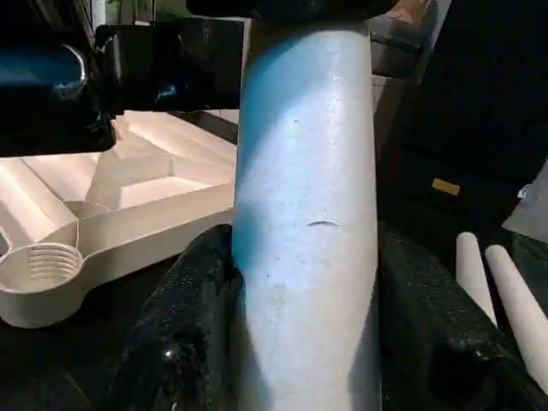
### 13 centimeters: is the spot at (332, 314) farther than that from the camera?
No.

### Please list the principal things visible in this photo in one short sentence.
The photo shows a white cylindrical piece between black gripper fingers, a white part with a threaded socket, two more white rods and a small orange-yellow object.

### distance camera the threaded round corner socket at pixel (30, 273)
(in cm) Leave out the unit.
26.8

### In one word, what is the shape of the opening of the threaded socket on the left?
Round

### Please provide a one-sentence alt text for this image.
A black robotic gripper is positioned around a white cylinder, with other white parts lying on a dark surface.

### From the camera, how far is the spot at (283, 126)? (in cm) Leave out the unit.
9.2

